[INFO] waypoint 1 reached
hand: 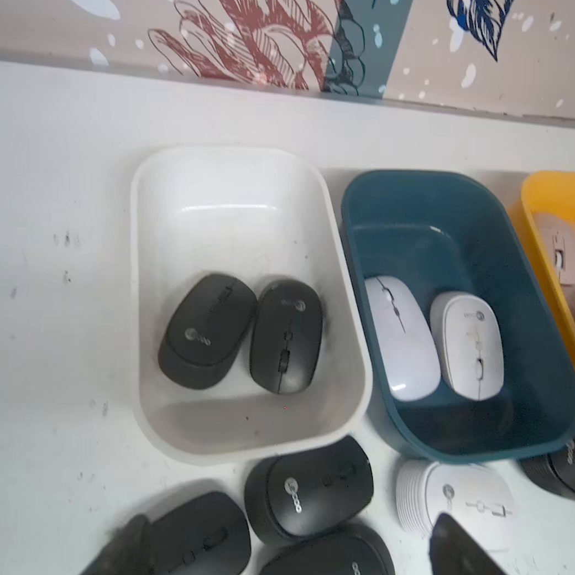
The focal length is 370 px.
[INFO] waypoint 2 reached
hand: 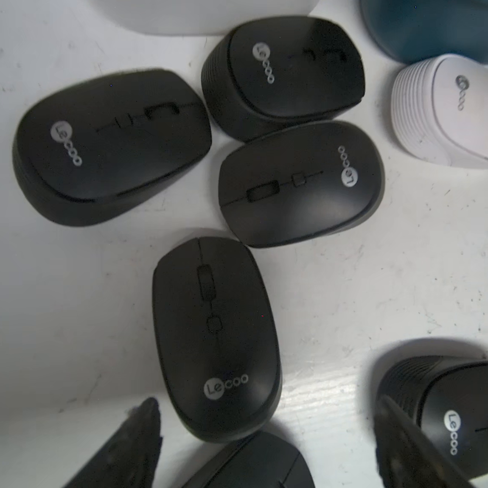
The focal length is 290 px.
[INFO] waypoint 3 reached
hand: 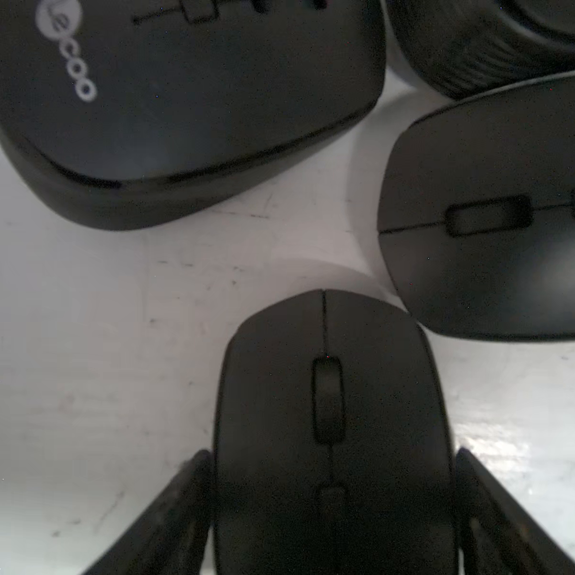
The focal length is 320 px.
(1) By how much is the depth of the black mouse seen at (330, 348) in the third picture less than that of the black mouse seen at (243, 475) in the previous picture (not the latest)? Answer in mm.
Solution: 66 mm
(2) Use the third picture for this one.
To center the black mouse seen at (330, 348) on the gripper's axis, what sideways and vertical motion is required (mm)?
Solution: right 0 mm / up 39 mm
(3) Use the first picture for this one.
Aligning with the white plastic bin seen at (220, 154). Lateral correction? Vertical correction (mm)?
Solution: left 61 mm / up 61 mm
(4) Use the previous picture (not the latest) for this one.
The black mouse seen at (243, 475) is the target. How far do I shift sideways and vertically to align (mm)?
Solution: left 11 mm / down 72 mm
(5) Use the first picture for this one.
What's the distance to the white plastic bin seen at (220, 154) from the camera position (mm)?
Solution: approx. 331 mm
